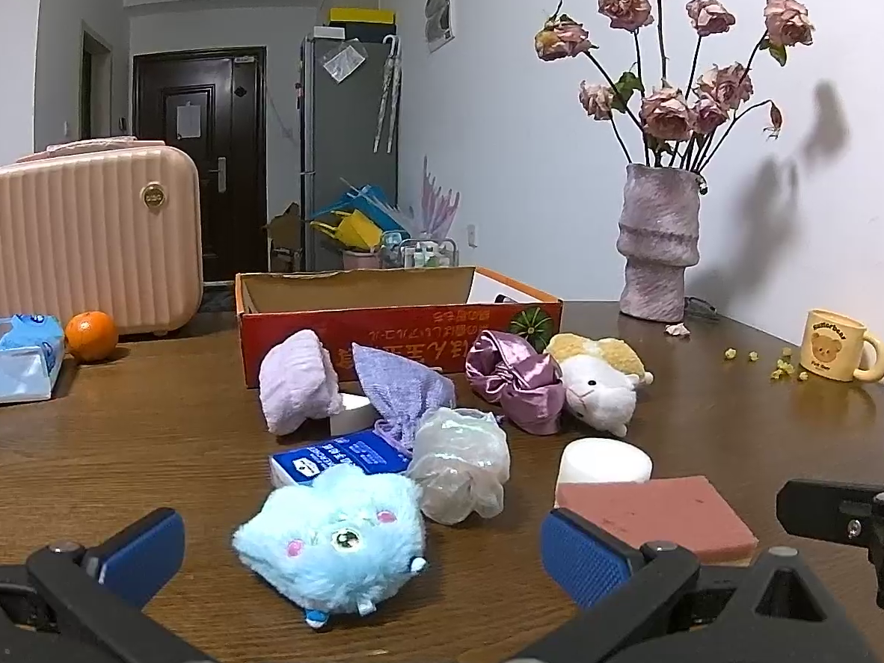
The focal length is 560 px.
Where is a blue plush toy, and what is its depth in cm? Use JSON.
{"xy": [339, 543], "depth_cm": 24.6}
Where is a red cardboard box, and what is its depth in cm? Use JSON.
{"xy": [427, 317], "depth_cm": 52.8}
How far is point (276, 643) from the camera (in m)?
0.227
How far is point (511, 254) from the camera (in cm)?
180.7
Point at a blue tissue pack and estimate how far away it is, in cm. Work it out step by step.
Location: (365, 448)
Edge pixels: (269, 465), (399, 450)
Size in the image = √((399 − 269)² + (465 − 450)²) = 131 px
Real size ≈ 8.1 cm
Depth = focal length × real size ÷ size in the image = 560 × 8.1 ÷ 131 = 34.6 cm
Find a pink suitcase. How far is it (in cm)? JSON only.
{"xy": [82, 226], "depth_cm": 59.5}
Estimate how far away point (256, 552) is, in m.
0.253
